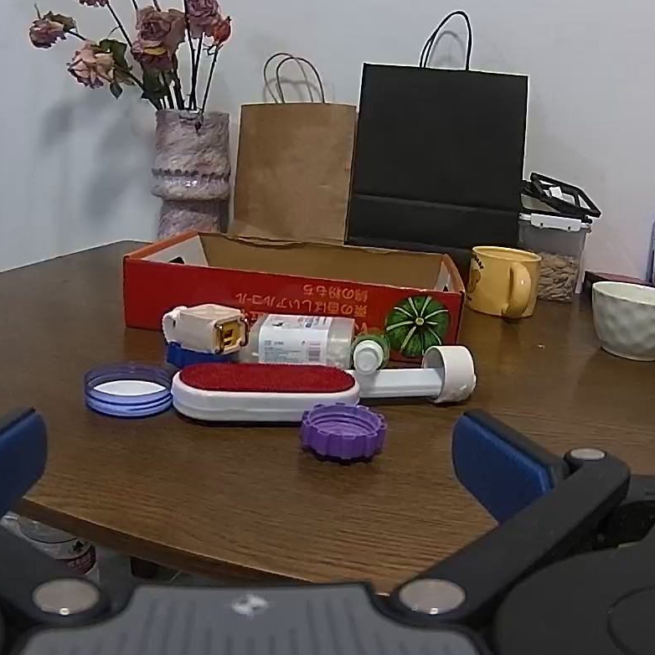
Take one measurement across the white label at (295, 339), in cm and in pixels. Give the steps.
Real size ≈ 5.4 cm
Endpoints: (259, 338), (326, 341)
Size in the image = √((326 - 259)² + (341 - 338)²) = 67 px
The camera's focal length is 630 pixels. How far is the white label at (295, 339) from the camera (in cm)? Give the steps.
Depth = focal length × real size / size in the image = 630 × 5.4 / 67 = 50.8 cm
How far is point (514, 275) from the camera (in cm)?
70.2
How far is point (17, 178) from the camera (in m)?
1.258
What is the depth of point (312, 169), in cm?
96.6
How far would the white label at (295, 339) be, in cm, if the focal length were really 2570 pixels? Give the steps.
Depth = focal length × real size / size in the image = 2570 × 5.4 / 67 = 207.1 cm
